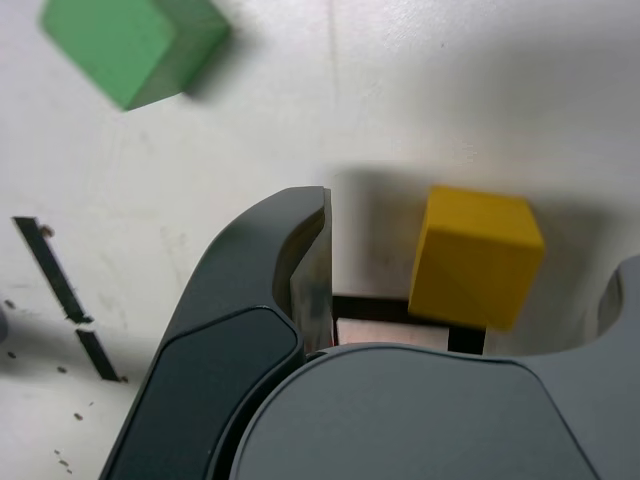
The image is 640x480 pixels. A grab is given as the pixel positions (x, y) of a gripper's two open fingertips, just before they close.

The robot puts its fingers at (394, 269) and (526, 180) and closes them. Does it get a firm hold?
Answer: Yes

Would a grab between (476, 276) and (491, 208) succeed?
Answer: No

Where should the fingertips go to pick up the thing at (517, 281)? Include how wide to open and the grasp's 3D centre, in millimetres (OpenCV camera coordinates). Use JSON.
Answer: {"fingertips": [[375, 271], [580, 206]], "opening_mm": 86, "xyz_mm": [63, 1, 165]}

